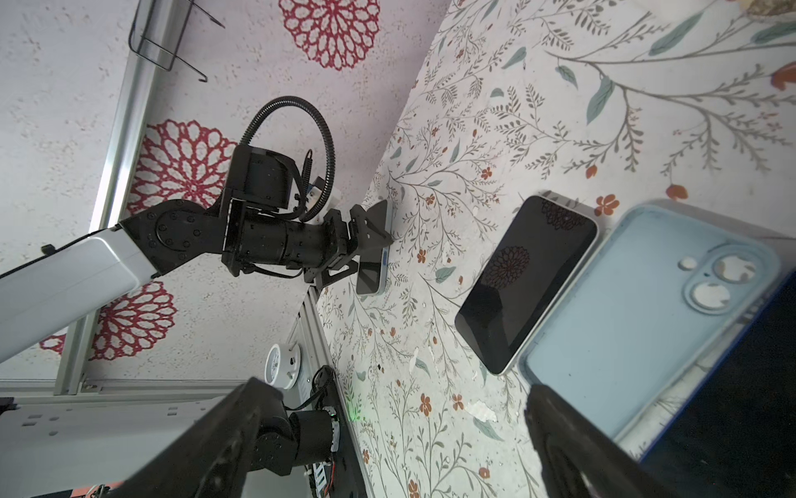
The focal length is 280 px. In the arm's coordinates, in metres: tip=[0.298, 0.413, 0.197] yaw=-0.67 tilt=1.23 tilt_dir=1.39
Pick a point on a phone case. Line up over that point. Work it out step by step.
Phone case: pixel (645, 308)
Spot straight below the gripper: (601, 411)
Offset right in the image: about 0.044 m
Offset up in the image: about 0.055 m
Image right, in the arm's axes = (cos(yaw), sin(yaw)) = (cos(-0.67), sin(-0.67)) = (0.784, -0.621)
Image up, in the arm's axes = (-sin(yaw), cos(yaw)) = (0.621, 0.784)
Move = offset right * image right + offset up * image up = 0.044 * (0.784, -0.621) + 0.055 * (0.621, 0.784) = (0.069, 0.016) m
New position = tip + move = (0.298, 0.413) + (0.069, 0.016) = (0.367, 0.429) m
Length of the move = sqrt(0.069^2 + 0.016^2) = 0.071 m
Lined up to begin with (within 0.02 m)? 0.071 >= 0.02, so no
